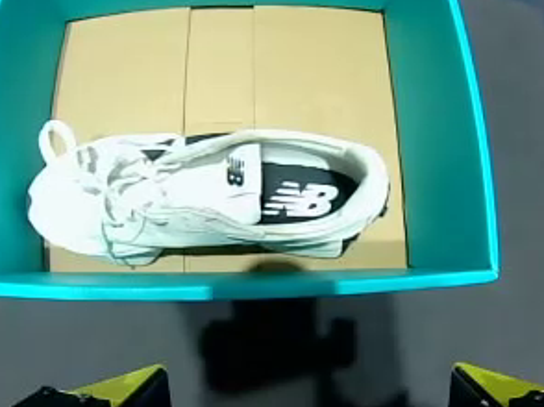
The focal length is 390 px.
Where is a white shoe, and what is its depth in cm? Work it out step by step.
Pixel: (193, 198)
Opposite edges: (206, 248), (211, 135)
Size in pixels = √((211 - 206)² + (248 - 135)²) = 113 px
Physical size ≈ 7.3 cm
Depth = focal length · physical size / size in pixels = 390 · 7.3 / 113 = 25.2 cm
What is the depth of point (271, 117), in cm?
35.9
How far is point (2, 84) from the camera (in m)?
0.23
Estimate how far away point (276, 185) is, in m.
0.30
